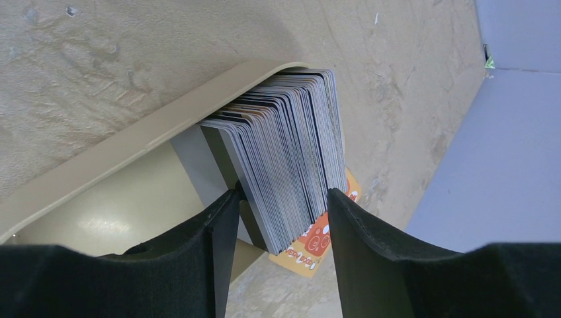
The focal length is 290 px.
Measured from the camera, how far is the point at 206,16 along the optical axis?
153 mm

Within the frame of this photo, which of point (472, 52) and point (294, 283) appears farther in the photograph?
point (472, 52)

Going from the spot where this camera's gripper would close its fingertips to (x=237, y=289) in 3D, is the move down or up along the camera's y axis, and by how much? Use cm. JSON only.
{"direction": "down", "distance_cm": 9.1}

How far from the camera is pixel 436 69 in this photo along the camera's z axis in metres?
0.34

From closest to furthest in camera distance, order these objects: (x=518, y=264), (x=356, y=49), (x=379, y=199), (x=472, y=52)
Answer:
1. (x=518, y=264)
2. (x=356, y=49)
3. (x=379, y=199)
4. (x=472, y=52)

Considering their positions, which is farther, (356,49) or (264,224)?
(356,49)

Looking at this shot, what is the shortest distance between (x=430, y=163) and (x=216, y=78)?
365 mm

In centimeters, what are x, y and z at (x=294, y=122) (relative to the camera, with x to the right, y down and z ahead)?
(0.4, -2.0, 14.2)

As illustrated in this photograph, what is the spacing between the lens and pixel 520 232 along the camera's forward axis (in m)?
0.37

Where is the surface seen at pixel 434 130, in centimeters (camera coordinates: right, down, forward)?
(20.6, -4.7, 39.4)

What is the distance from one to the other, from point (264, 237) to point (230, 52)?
109mm

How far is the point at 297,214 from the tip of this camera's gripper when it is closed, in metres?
0.02

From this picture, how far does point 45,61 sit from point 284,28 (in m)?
0.13

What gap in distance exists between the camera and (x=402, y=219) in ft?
1.39

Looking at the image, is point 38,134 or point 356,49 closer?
point 38,134

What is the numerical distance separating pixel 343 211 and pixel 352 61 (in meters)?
0.17

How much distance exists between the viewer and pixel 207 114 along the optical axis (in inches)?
5.00

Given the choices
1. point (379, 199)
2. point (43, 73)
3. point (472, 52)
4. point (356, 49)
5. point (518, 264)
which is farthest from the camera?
point (472, 52)

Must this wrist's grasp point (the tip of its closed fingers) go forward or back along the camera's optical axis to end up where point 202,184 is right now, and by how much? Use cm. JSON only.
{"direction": "forward", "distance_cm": 2.0}

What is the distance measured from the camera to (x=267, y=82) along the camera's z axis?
0.15m

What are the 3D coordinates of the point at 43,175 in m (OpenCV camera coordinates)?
(-0.110, 0.005, 0.129)

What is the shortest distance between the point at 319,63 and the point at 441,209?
344mm

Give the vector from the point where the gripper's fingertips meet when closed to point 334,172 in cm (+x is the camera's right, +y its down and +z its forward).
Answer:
(3.1, -1.0, 2.5)

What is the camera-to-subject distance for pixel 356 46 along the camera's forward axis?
23.8 cm

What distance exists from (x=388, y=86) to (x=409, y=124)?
7.5 cm

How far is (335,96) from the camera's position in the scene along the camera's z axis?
155 millimetres

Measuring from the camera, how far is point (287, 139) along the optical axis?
0.467ft
